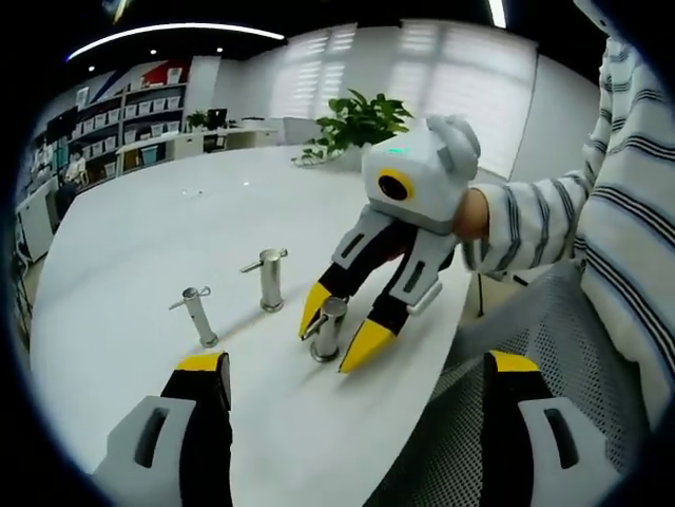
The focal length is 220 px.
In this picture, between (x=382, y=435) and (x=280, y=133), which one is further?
(x=280, y=133)

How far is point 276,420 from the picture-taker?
0.428 ft

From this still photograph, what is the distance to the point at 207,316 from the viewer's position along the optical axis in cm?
19.1

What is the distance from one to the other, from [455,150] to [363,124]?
0.803 meters

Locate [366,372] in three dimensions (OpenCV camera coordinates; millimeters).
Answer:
(13, 104, 186)

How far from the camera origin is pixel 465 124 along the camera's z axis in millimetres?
116

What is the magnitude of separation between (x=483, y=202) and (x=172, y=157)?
3.091m

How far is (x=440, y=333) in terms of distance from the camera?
24.2cm

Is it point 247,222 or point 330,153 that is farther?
point 330,153

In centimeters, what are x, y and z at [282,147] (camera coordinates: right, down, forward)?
(-42.5, -67.1, 118.4)

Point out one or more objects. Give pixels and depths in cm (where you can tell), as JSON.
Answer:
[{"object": "cotter pin", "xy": [249, 267], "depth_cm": 17.8}, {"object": "tabletop", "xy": [159, 212]}]

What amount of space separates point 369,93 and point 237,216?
2779mm

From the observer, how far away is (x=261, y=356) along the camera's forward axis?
17.5 cm

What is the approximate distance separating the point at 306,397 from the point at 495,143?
2.544 meters

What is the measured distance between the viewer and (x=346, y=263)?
0.606 ft

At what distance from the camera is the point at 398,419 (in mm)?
150

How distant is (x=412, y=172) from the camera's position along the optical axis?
0.127 meters

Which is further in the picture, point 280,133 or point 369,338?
point 280,133
